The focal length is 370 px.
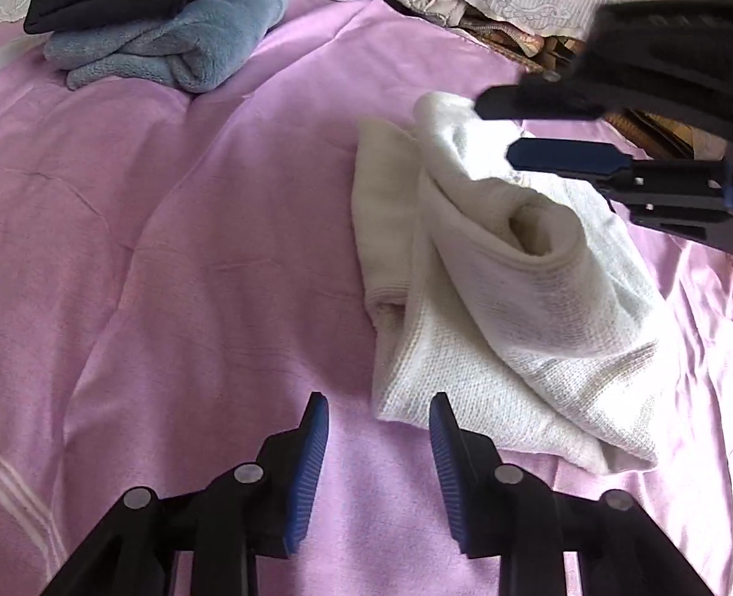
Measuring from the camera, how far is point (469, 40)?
17.08 inches

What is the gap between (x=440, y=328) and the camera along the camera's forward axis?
0.142 meters

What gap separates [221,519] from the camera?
61 millimetres

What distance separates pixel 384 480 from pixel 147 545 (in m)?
0.095

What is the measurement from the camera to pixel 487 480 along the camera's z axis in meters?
0.073

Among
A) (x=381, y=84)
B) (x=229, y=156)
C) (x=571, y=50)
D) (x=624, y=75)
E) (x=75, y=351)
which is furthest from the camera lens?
(x=571, y=50)

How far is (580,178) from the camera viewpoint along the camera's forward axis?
138 mm

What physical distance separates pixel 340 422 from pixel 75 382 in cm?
11.1

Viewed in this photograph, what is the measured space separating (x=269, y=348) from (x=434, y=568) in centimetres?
11.2

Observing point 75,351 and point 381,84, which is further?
point 381,84

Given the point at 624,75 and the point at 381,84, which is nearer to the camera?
the point at 624,75

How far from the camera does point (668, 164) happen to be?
0.114 m

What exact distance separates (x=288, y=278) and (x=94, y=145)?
0.155m

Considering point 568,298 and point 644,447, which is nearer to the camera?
point 568,298

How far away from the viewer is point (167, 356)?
135mm

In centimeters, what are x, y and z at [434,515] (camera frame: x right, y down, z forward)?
(2.7, 8.6, 12.8)

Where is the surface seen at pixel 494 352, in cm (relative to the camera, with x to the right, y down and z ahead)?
(5.2, 2.2, 14.3)

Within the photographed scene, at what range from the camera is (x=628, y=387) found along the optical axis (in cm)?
13.9

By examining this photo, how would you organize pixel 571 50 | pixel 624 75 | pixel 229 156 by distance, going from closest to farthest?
pixel 624 75
pixel 229 156
pixel 571 50

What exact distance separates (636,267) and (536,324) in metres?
0.109

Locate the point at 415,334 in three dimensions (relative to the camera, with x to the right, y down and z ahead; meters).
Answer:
(0.018, 0.014, 0.139)

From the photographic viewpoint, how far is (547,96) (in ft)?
0.359

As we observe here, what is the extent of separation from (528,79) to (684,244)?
46.3cm
